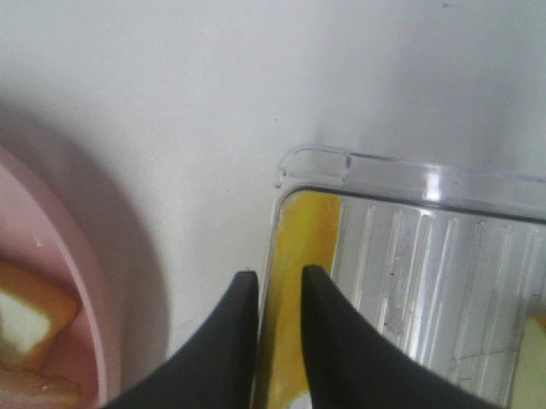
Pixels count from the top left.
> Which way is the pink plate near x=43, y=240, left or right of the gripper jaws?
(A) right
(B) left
(B) left
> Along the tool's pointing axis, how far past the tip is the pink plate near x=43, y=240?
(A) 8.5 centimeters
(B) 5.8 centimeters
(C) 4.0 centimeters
(B) 5.8 centimeters
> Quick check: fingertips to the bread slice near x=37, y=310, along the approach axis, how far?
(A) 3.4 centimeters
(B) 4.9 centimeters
(A) 3.4 centimeters
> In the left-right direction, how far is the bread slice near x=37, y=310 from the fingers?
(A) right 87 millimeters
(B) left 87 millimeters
(B) left 87 millimeters
